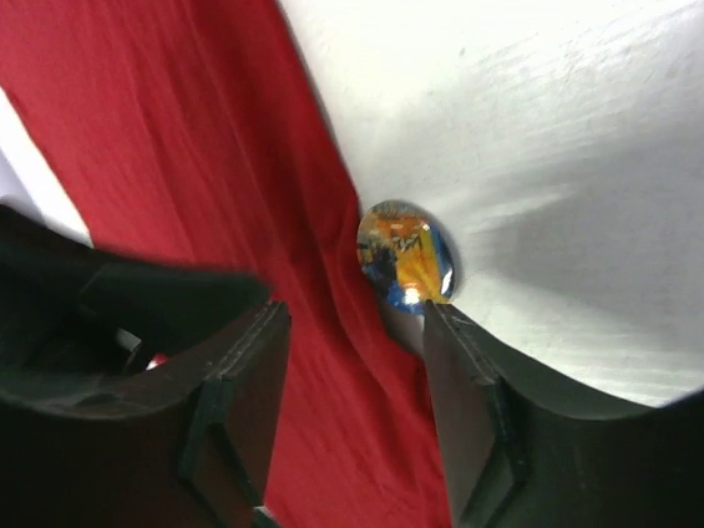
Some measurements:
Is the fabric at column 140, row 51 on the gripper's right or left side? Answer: left
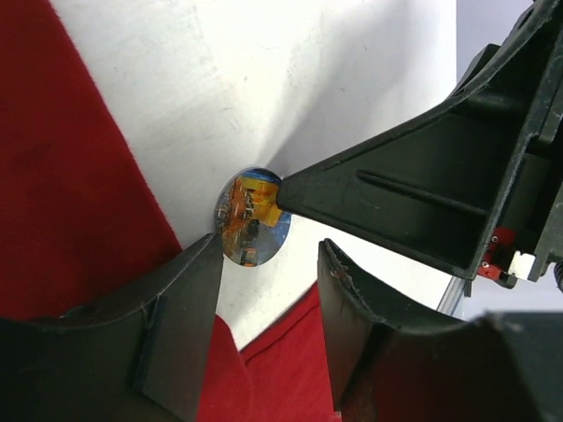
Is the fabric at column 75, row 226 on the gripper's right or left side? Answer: left
